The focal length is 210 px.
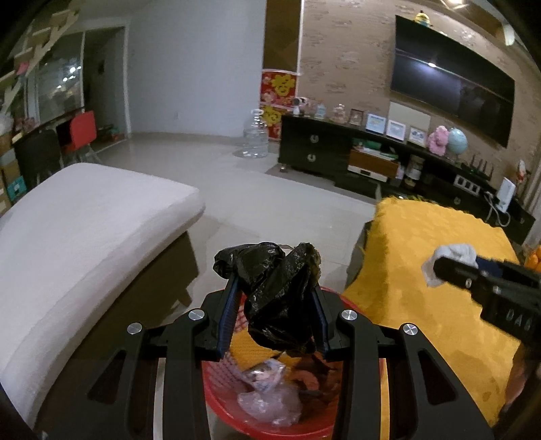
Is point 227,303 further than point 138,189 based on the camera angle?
No

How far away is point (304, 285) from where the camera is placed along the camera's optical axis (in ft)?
0.314

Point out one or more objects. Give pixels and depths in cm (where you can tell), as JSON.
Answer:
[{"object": "crumpled black plastic bag", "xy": [277, 298], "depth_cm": 9.1}, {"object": "dark TV cabinet", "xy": [338, 159], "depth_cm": 133.3}, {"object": "clear water jug", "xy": [255, 135]}, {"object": "white bag", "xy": [453, 254]}, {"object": "white cushioned bench", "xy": [78, 217]}, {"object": "wall TV", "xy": [453, 98]}]

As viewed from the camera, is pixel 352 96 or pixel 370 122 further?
pixel 352 96

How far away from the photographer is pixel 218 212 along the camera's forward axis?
110.4 centimetres

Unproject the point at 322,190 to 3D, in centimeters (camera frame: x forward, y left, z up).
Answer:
(137.1, -34.6, 23.8)

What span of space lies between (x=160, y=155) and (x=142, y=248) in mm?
1936

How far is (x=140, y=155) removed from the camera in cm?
188.6

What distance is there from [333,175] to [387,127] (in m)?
0.530

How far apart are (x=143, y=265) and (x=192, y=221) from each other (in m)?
0.156

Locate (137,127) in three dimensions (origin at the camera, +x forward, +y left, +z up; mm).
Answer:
(2563, 2138, 1558)

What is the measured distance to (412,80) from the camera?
98.8 cm

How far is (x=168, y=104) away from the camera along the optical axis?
6.959ft

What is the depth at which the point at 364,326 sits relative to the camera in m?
0.066

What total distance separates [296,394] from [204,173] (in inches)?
60.79

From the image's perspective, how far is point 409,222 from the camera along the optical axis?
43.4 cm

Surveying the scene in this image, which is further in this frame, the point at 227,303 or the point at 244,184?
the point at 244,184

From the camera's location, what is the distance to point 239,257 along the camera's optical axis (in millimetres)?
117
